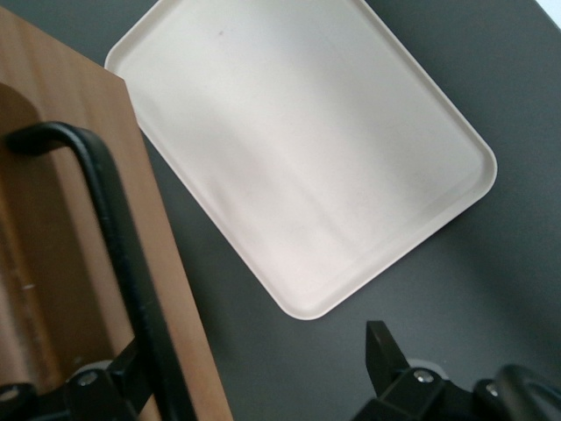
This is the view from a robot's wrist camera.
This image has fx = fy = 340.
- distance from camera to the spot at (x=72, y=126)?
- approx. 12.3 centimetres
- How far is the spot at (x=285, y=375) away from the spot at (x=518, y=232)?
- approx. 29.3 centimetres
- Locate a handle with one point.
- (x=123, y=255)
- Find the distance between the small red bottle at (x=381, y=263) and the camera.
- no small red bottle in this image
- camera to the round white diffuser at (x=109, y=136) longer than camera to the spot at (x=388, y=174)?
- no round white diffuser in this image
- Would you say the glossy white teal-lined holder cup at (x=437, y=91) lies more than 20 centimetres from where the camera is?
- not in view
